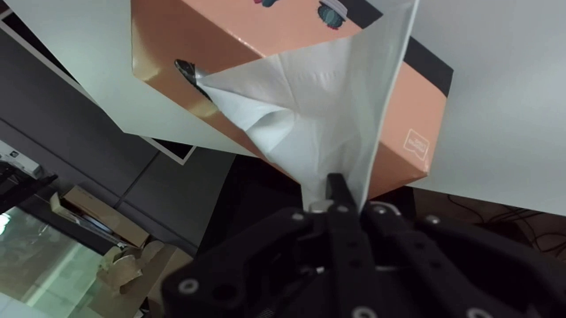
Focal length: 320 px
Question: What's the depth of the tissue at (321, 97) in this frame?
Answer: 18.5 centimetres

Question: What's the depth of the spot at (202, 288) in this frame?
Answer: 8.5 centimetres

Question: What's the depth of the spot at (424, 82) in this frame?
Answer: 25.6 centimetres

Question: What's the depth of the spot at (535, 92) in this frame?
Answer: 27.6 centimetres

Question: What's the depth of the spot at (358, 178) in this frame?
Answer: 15.0 centimetres

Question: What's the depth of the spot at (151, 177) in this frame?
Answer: 133.4 centimetres

